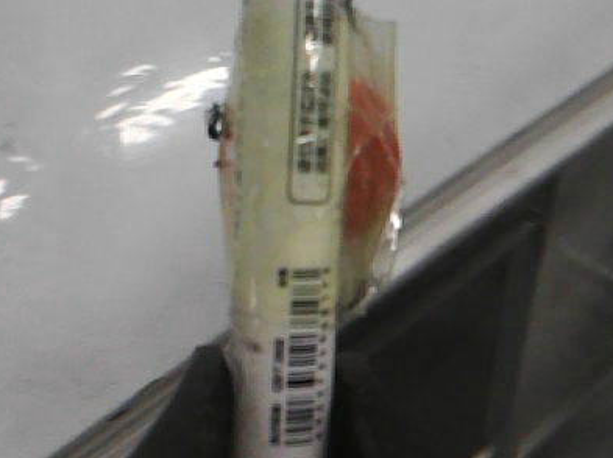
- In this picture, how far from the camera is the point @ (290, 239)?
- about 9.1 cm
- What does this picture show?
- A close-up of a long, pale yellow and white item with a barcode and clear plastic wrapping with a red patch, in front of a shiny white surface and a dark area.
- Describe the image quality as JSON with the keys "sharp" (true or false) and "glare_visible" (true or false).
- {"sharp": false, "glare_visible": true}
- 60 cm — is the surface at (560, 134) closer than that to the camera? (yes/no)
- yes
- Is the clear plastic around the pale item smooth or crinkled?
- Crinkled
